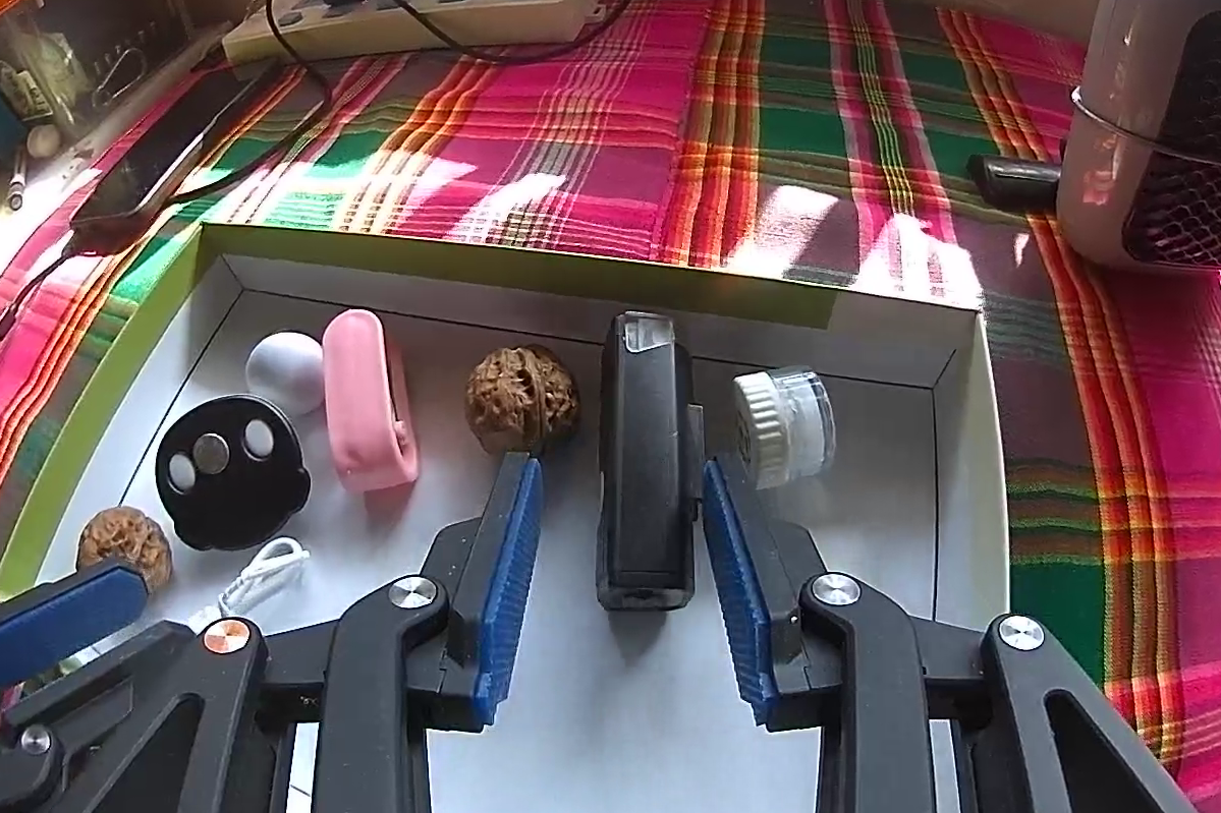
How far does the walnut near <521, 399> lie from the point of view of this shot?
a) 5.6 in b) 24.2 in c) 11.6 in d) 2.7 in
a)
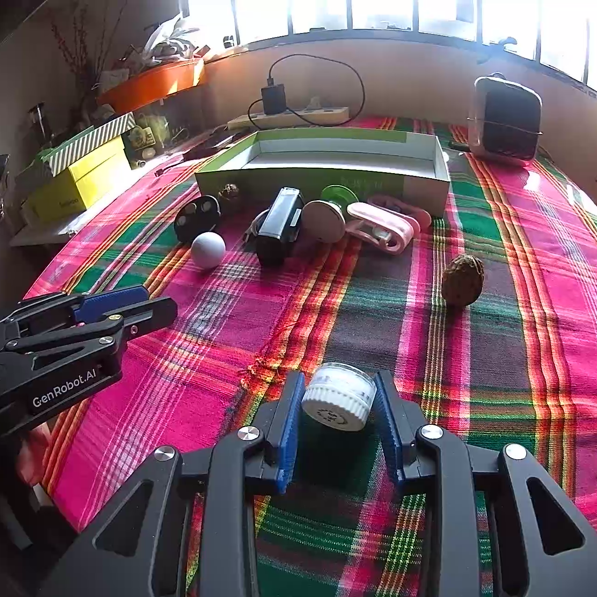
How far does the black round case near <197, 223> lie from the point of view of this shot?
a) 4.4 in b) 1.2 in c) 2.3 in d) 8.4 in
d)
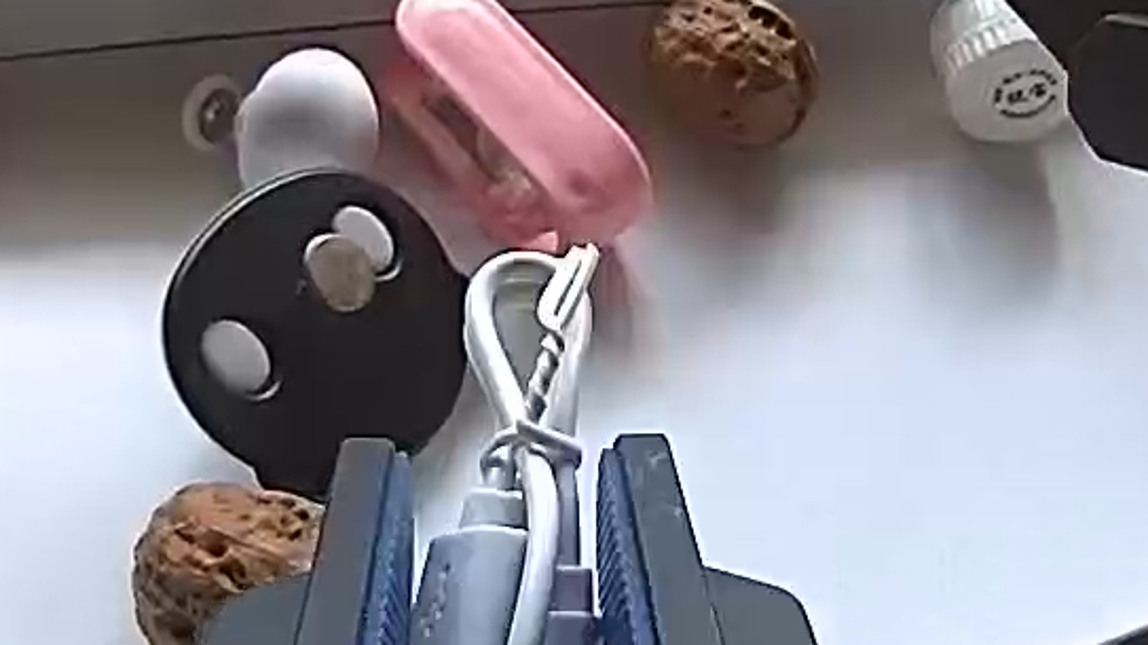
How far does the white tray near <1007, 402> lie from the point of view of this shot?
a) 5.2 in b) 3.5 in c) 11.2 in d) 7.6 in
d)
